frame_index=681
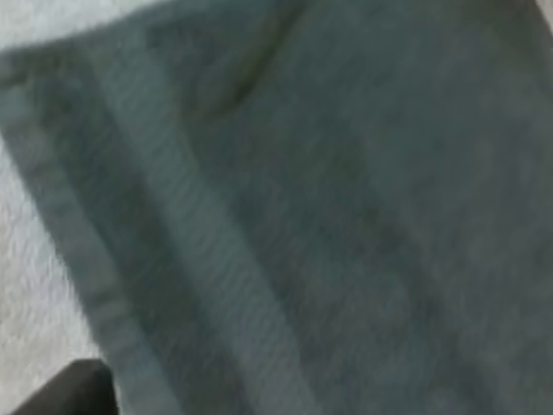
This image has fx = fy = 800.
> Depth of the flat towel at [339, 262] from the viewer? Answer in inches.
14.3
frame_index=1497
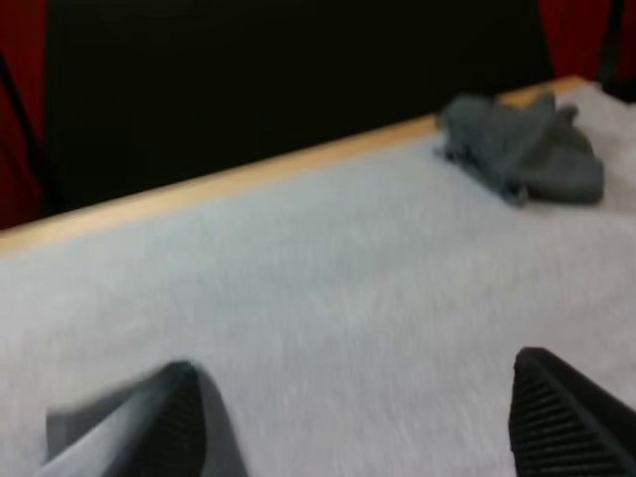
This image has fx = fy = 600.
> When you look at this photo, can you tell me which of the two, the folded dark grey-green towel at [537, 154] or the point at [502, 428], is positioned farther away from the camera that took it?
folded dark grey-green towel at [537, 154]
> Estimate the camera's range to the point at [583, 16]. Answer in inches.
62.7
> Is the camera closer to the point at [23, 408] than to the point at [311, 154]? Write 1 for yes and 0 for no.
1
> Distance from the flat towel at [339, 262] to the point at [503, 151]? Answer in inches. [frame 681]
4.3
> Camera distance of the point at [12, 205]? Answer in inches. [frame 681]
12.6
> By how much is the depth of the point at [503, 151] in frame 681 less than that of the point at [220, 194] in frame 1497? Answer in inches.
15.7
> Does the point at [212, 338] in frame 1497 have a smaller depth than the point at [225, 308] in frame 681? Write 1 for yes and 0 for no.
0
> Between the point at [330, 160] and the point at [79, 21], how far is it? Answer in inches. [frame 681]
4.9
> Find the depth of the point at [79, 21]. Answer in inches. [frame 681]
13.4
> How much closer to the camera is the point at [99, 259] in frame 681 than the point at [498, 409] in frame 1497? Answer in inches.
6.3
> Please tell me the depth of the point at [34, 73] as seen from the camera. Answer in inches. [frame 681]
13.0
